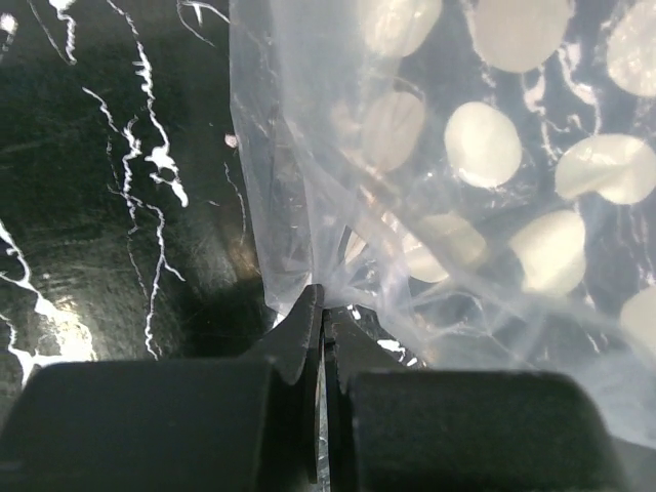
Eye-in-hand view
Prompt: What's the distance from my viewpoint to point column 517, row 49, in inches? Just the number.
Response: 8.9

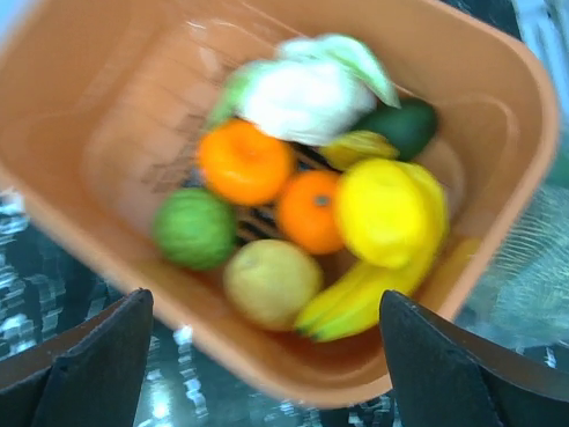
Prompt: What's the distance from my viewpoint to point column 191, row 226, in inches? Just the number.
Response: 14.9

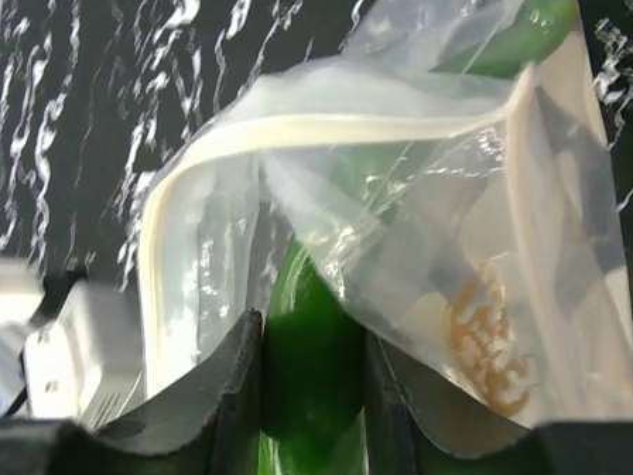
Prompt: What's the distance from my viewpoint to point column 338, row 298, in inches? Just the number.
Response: 4.9

